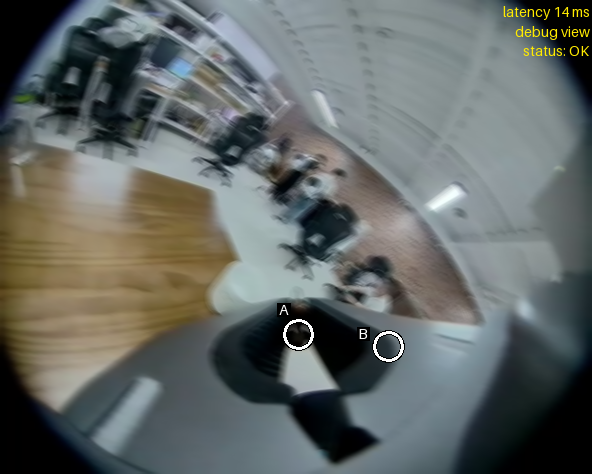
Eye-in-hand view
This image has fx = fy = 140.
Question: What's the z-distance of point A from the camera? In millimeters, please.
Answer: 95

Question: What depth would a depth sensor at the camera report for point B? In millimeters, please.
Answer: 44

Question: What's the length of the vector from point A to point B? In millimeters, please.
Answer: 71

